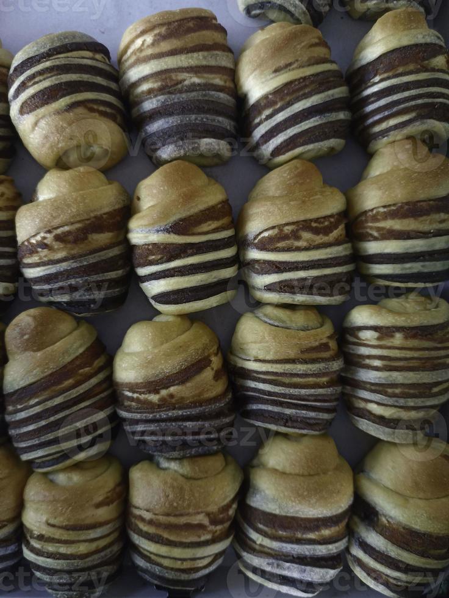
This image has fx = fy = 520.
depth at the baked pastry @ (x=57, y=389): 32.1 cm
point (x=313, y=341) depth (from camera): 33.2 cm
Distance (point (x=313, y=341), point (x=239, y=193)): 11.8 cm
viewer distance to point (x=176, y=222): 31.9 cm
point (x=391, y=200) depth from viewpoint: 33.0 cm
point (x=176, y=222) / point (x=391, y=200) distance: 13.6 cm
